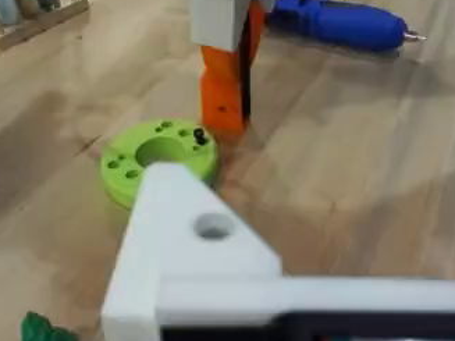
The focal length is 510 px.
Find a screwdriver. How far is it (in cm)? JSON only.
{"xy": [361, 27], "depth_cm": 53.5}
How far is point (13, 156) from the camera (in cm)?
41.8
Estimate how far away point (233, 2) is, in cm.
33.5
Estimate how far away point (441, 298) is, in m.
0.101
